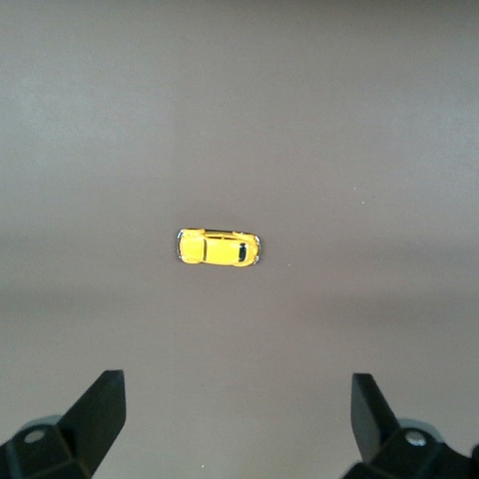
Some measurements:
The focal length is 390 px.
- the yellow beetle car offset from gripper (L/R): 5.0 centimetres left
- end effector to the yellow beetle car axial: 34.6 centimetres
- the yellow beetle car up/down offset (gripper frame): 1.0 centimetres up
